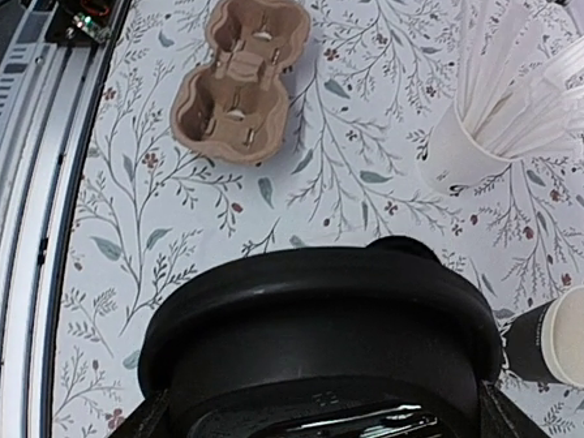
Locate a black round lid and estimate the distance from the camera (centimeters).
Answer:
[317,373], 7.0 centimeters

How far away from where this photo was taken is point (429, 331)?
79 millimetres

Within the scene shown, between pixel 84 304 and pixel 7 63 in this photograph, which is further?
pixel 7 63

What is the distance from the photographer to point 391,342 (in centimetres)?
7.4

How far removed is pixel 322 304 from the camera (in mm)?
77

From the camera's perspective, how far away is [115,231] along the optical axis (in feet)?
1.251

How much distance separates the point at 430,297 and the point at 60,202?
39.0 cm

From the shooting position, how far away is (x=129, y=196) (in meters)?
0.394

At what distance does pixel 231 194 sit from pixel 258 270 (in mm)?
339

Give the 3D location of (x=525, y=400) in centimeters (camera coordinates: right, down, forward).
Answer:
(23.5, 19.1, 38.6)

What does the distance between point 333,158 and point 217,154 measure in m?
0.127

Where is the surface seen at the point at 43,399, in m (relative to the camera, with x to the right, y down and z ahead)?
(-0.213, 0.157, 0.321)

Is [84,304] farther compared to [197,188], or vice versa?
[197,188]

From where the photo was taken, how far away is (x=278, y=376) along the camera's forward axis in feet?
0.233

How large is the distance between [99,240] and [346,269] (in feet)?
1.154

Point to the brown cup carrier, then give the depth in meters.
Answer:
[236,73], 0.408 meters

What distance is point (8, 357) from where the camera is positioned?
0.325 metres

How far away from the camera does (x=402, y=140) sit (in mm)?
465

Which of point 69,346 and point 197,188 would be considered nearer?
point 69,346
